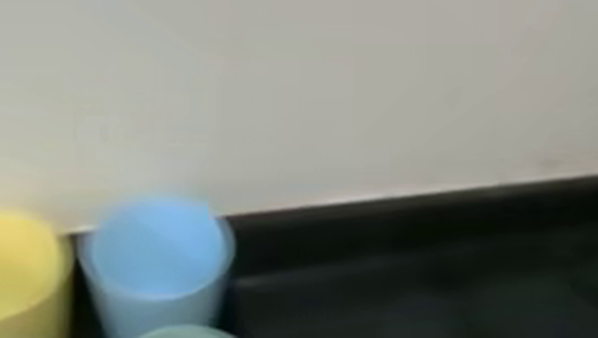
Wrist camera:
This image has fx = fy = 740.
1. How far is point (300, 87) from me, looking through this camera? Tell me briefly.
Point (300, 87) lies at roughly 0.421 meters from the camera.
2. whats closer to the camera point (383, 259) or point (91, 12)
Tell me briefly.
Weighing point (383, 259) against point (91, 12) for camera distance, the nearer is point (91, 12).
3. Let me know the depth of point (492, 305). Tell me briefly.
Along the camera's viewing axis, point (492, 305) is 0.511 meters out.
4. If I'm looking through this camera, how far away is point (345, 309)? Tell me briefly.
In this image, the depth of point (345, 309) is roughly 0.489 meters.
